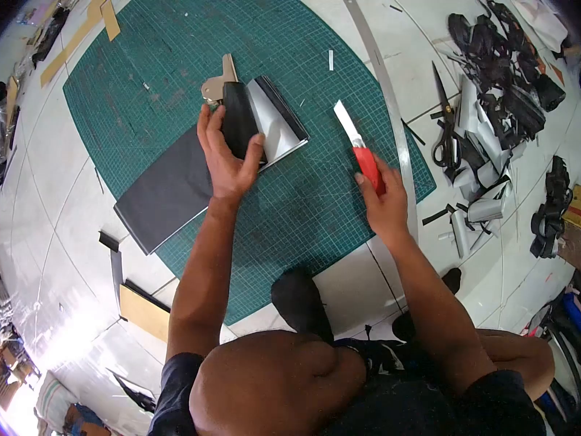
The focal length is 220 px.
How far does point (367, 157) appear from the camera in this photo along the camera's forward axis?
0.347 metres

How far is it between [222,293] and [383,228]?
10.80 inches

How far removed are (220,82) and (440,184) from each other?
48.6 cm

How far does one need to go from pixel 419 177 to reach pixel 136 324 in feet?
2.852

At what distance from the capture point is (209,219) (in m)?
0.332

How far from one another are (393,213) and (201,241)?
302 millimetres

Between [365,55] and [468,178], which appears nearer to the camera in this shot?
[365,55]

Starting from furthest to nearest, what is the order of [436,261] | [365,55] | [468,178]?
1. [436,261]
2. [468,178]
3. [365,55]

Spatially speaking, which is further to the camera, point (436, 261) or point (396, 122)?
point (436, 261)

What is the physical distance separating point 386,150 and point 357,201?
11.7 cm

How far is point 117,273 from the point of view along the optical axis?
1.558 ft

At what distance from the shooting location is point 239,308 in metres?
0.487

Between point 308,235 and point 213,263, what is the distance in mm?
197

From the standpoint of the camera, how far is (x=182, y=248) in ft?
1.467

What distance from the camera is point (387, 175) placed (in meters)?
0.329

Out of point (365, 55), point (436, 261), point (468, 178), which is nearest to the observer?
point (365, 55)

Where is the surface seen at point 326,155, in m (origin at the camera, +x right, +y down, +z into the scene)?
(0.065, -0.113, 0.394)

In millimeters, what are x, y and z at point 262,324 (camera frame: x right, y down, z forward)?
(-68, 260, 498)

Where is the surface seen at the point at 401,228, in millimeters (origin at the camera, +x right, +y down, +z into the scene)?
(179, 15, 328)

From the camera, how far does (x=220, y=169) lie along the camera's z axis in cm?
32.1

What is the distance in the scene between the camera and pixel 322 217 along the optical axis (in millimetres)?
425

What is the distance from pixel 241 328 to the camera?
0.507 meters

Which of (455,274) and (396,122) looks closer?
(396,122)
